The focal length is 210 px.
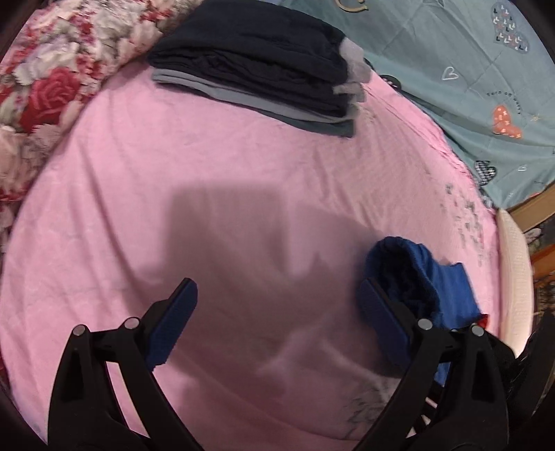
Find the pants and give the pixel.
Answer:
(427, 278)

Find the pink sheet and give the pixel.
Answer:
(208,167)

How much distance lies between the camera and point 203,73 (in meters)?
0.17

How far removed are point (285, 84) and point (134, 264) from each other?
0.21 m

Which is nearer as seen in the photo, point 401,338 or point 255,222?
point 401,338

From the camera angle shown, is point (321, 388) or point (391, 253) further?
point (391, 253)

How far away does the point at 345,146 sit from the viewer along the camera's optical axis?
0.27 m

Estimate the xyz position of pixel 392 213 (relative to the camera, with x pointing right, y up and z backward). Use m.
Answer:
(0.156, 0.011, -0.262)

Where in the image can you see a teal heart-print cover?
(468, 80)

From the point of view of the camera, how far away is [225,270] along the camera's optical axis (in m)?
0.16

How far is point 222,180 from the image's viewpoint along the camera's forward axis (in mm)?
185

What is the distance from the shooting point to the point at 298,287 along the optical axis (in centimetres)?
17.7

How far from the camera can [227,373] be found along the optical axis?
0.13 metres

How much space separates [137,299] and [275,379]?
4.81 inches

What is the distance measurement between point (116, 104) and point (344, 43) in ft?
0.94

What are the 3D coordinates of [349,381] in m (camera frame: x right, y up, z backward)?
(0.069, -0.152, -0.155)

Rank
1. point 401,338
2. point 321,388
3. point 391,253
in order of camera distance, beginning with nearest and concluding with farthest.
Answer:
point 401,338
point 321,388
point 391,253

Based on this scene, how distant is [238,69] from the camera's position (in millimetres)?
172

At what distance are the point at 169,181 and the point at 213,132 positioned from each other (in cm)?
7.1

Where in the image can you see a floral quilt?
(52, 87)

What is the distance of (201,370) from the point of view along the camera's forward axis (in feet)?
0.40
